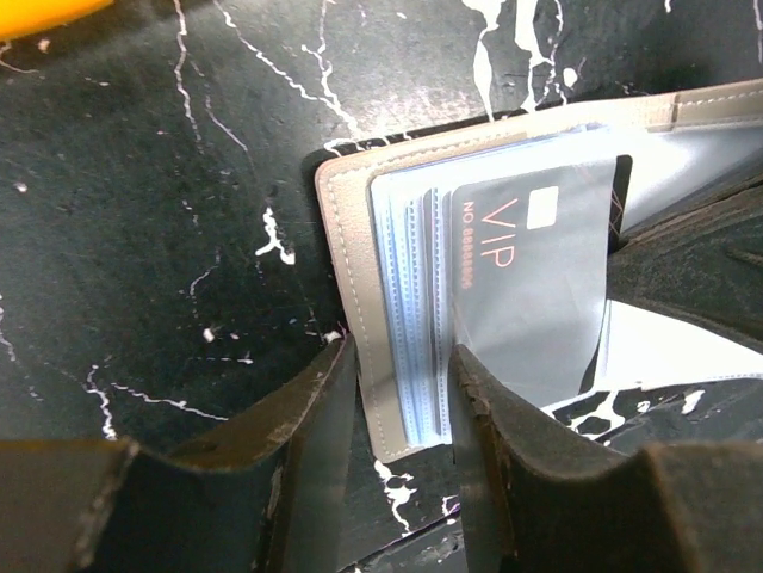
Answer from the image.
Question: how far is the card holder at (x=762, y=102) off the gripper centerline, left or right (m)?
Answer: right by 0.113 m

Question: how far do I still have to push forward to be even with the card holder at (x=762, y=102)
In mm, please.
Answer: 65 mm

